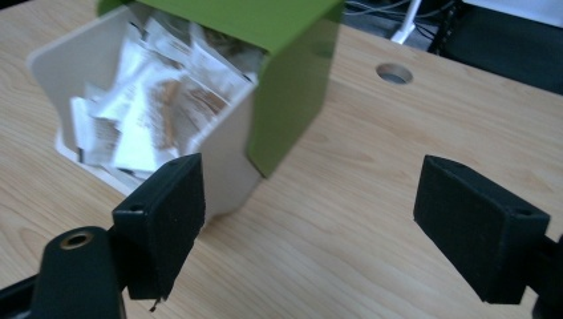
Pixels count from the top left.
> Identify whichever of point column 348, row 137 and point column 262, row 275 lies farther from the camera.
It's point column 348, row 137.
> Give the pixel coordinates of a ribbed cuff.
I don't see a ribbed cuff.
> Q: distance between point column 426, row 273 and point column 132, row 267? Give it in millimetres.
roughly 220 mm
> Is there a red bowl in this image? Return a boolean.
false
